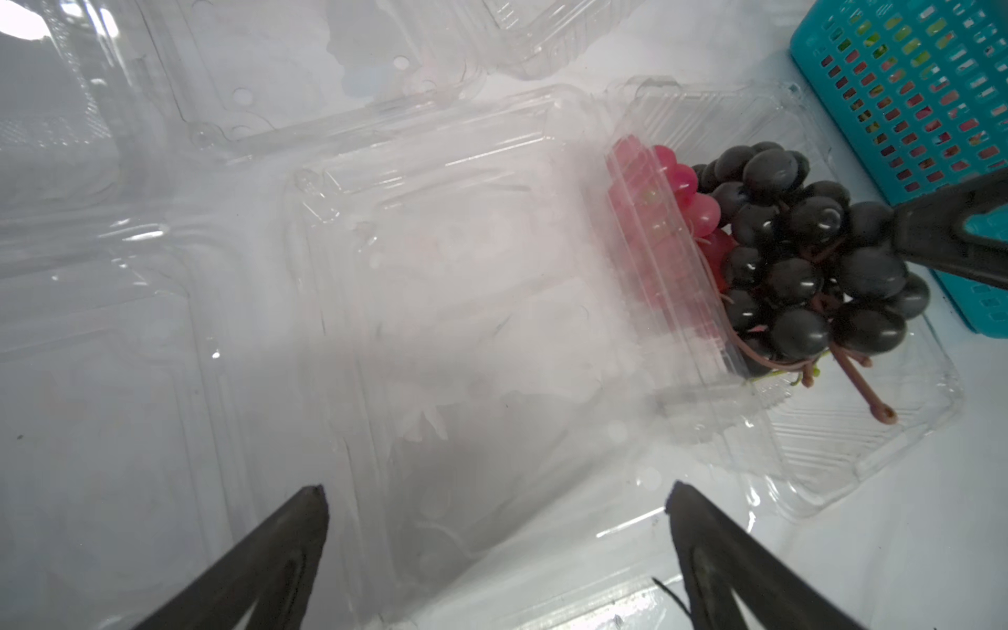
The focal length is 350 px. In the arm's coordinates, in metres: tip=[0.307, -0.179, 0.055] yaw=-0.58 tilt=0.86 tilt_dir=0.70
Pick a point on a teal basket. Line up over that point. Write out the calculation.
Teal basket: at (904, 66)
Spot straight below the gripper: (463, 487)
Gap right in the picture ≈ 0.298 m
Gap up in the picture ≈ 0.248 m
Picture right, in the arm's axes = (cos(yaw), sin(yaw)) = (cos(-0.58), sin(-0.58)) = (0.836, -0.548)
Picture up, in the arm's axes = (-sin(yaw), cos(yaw)) = (0.548, 0.836)
Move = gap right × picture right + gap up × picture up = 0.298 × (0.836, -0.548) + 0.248 × (0.548, 0.836) = (0.385, 0.044) m
Target = tip + move = (0.307, -0.179) + (0.385, 0.044) = (0.692, -0.135) m
Distance to move = √(0.385² + 0.044²) = 0.388 m
Lined up to begin with (within 0.02 m)? 0.388 ≥ 0.02, so no
